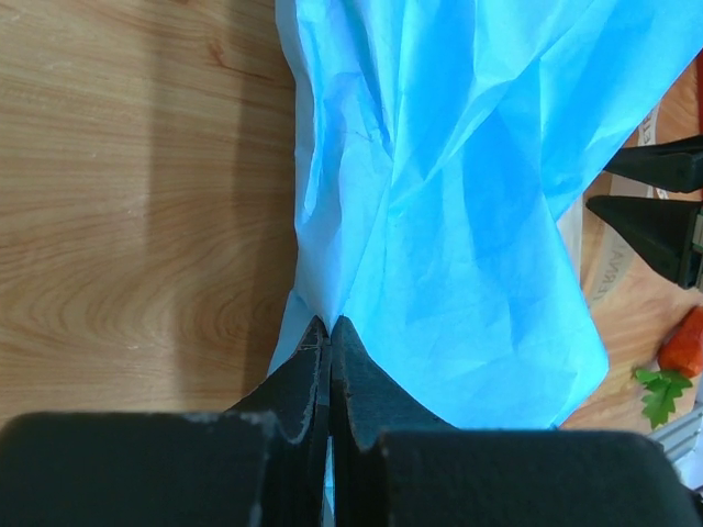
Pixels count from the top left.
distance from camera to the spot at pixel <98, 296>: 15 centimetres
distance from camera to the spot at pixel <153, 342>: 16 centimetres
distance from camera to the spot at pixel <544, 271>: 20 centimetres
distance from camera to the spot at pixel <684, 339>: 53 centimetres
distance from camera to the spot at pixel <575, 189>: 21 centimetres
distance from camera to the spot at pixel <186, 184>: 16 centimetres
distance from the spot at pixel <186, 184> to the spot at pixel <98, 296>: 5 centimetres
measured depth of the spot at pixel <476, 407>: 19 centimetres
